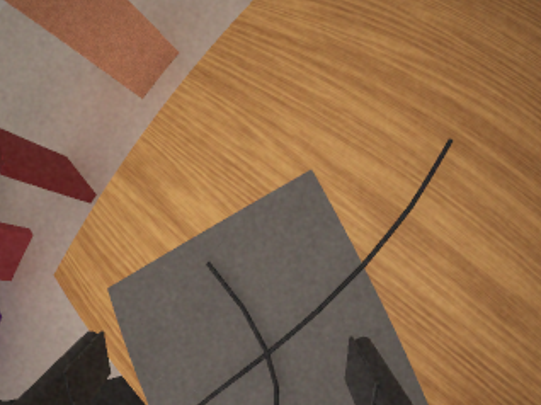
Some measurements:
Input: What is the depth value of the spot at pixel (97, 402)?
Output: approx. 59.6cm
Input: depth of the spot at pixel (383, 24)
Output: approx. 31.3cm
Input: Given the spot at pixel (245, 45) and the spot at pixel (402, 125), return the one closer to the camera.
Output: the spot at pixel (402, 125)
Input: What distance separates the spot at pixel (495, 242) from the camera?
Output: approx. 23.8cm
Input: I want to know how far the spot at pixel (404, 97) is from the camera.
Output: approx. 29.0cm
